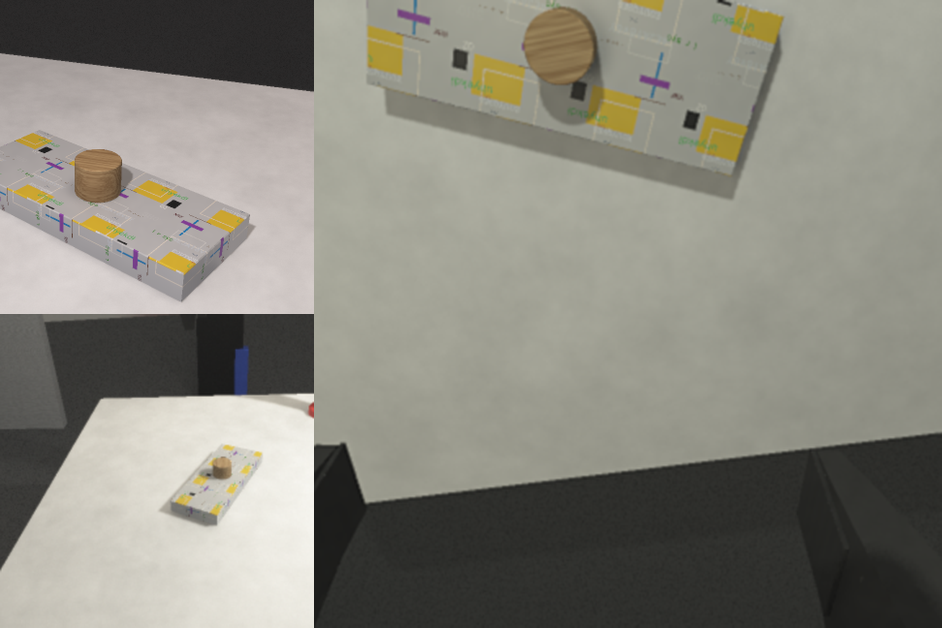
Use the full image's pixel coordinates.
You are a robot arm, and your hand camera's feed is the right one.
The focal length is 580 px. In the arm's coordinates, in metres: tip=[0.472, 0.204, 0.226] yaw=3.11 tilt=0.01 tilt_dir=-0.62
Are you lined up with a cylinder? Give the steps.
Cylinder: pixel (560, 44)
Spot straight below the gripper: (634, 104)
Error right in the picture ≈ -0.041 m
Error up in the picture ≈ 0.036 m
Picture right, in the arm's axes = (cos(yaw), sin(yaw)) = (cos(3.11), sin(3.11)) = (-1.000, 0.032)
Picture up, in the arm's axes = (-sin(yaw), cos(yaw)) = (-0.032, -1.000)
Move = error right × picture right + error up × picture up = -0.041 × (-1.000, 0.032) + 0.036 × (-0.032, -1.000) = (0.040, -0.037) m
New position = tip + move = (0.472, 0.204) + (0.040, -0.037) = (0.512, 0.167) m
Distance to move = √(0.040² + (-0.037)²) = 0.054 m
Lined up (within 0.02 m)? 0.054 ≥ 0.02, so no
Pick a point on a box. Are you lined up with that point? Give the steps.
Box: pixel (630, 90)
Spot straight below the gripper: (634, 104)
Error right in the picture ≈ -0.002 m
Error up in the picture ≈ 0.008 m
Picture right, in the arm's axes = (cos(yaw), sin(yaw)) = (cos(3.11), sin(3.11)) = (-1.000, 0.032)
Picture up, in the arm's axes = (-sin(yaw), cos(yaw)) = (-0.032, -1.000)
Move = error right × picture right + error up × picture up = -0.002 × (-1.000, 0.032) + 0.008 × (-0.032, -1.000) = (0.002, -0.008) m
New position = tip + move = (0.472, 0.204) + (0.002, -0.008) = (0.474, 0.196) m
Distance to move = √(0.002² + (-0.008)²) = 0.008 m
Lined up (within 0.02 m)? 0.008 < 0.02, so yes
